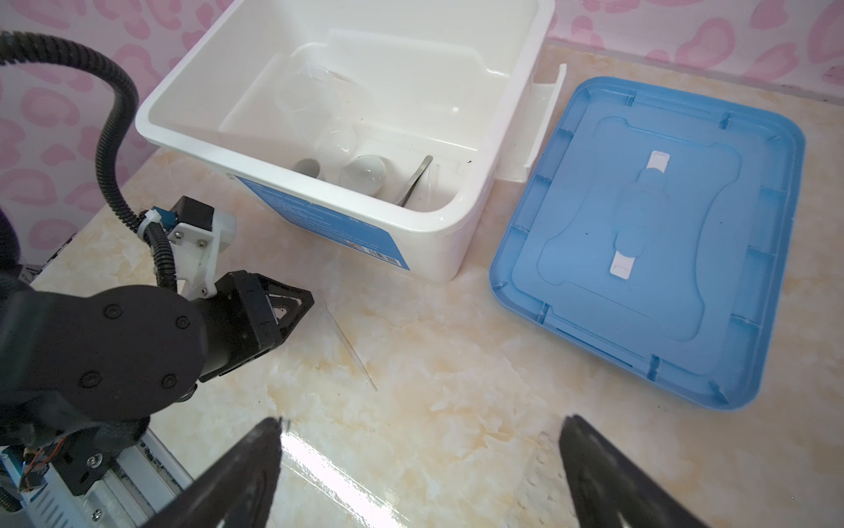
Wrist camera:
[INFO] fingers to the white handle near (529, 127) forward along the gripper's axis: 17.4 cm
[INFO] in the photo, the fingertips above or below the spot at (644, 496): above
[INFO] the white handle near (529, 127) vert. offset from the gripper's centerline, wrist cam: up 7.4 cm
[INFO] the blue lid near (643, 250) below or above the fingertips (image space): above
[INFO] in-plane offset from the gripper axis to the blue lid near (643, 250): right 24.3 cm; down 4.2 cm
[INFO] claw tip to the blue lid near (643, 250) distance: 33.4 cm
